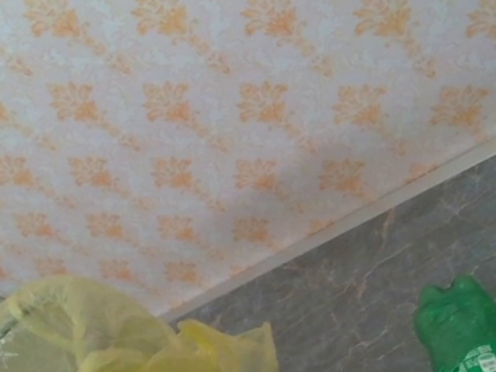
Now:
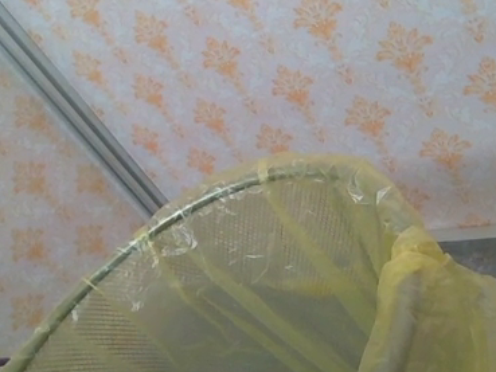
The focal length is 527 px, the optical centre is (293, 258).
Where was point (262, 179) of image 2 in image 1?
[17, 317]
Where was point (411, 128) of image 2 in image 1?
[217, 167]
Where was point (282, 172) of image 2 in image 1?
[28, 305]
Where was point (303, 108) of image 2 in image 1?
[111, 186]
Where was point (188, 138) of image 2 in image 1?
[27, 252]
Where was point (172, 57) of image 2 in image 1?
out of view
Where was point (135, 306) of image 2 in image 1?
out of view
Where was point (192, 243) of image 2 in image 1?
out of view
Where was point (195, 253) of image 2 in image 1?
out of view
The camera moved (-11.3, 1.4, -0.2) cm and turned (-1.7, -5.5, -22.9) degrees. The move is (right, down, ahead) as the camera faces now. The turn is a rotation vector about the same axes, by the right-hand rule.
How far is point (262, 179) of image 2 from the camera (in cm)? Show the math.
Match in image 1: (17, 317)
Lens distortion: small
Corrected for the turn = (17, 317) rotated by (1.7, 5.5, 22.9) degrees = (79, 202)
Shift in x = 79 - 262 = -183 px
Pixels from centre = 79 - 293 = -214 px
Depth = (focal length * move right - pixels from centre * move ahead) / shift = (527 * (-11.3) - (-214) * (-0.2)) / (-183) = (-5955.1 - 42.8) / (-183) = -5997.9 / (-183) = 32.8 cm
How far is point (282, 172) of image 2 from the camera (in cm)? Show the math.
Match in image 1: (28, 305)
Lens distortion: small
Corrected for the turn = (28, 305) rotated by (1.7, 5.5, 22.9) degrees = (93, 195)
Shift in x = 93 - 282 = -189 px
Pixels from centre = 93 - 293 = -200 px
Depth = (focal length * move right - pixels from centre * move ahead) / shift = (527 * (-11.3) - (-200) * (-0.2)) / (-189) = (-5955.1 - 40) / (-189) = -5995.1 / (-189) = 31.7 cm
